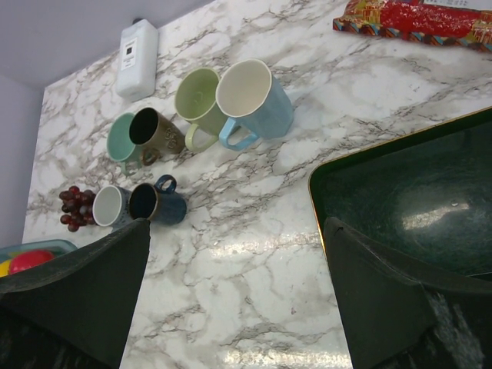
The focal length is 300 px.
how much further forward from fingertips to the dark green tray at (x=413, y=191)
14.9 centimeters

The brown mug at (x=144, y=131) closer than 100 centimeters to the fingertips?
yep

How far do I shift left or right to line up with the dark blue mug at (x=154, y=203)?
left 14.4 centimeters

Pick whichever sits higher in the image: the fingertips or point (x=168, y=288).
the fingertips

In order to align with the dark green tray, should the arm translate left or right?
right

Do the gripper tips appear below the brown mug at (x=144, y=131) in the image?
yep

